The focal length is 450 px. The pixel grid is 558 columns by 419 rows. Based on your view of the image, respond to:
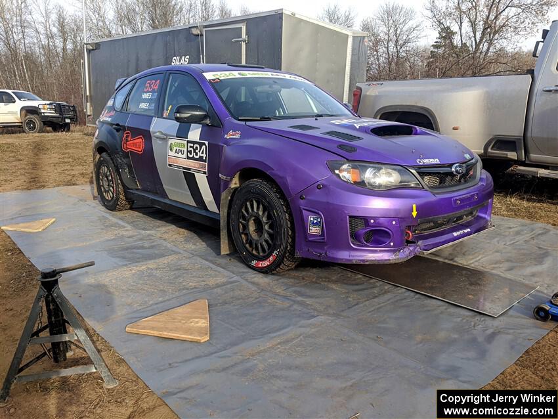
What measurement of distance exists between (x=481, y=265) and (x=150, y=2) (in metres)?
39.9

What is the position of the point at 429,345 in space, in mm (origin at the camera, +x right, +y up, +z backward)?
(910, -822, -2748)

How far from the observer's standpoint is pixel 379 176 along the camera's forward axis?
3203 millimetres

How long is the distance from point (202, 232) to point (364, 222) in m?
2.47

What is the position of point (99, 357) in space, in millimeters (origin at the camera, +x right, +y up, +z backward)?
(-953, -786, -2406)

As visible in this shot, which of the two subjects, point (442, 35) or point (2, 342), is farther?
point (442, 35)

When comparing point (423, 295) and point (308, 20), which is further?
point (308, 20)

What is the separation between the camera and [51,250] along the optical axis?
452 centimetres

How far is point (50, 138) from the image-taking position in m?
16.8

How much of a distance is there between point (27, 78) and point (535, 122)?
39.4 m

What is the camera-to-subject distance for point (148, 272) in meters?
3.91

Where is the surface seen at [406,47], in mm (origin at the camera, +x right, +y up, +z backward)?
(9224, 11751, -32906)

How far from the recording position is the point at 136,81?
18.2 feet

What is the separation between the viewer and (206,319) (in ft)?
9.90

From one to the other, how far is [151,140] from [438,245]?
3184 mm

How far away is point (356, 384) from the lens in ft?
7.72

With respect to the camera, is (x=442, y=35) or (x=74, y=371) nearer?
(x=74, y=371)

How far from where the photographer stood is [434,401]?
223 cm

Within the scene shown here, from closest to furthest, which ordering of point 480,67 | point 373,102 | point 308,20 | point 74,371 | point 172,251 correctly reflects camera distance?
point 74,371
point 172,251
point 373,102
point 308,20
point 480,67

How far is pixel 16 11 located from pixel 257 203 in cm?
4409

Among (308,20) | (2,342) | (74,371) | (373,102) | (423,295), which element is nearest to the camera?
(74,371)

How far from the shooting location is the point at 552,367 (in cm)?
254

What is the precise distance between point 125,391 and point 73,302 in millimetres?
1274
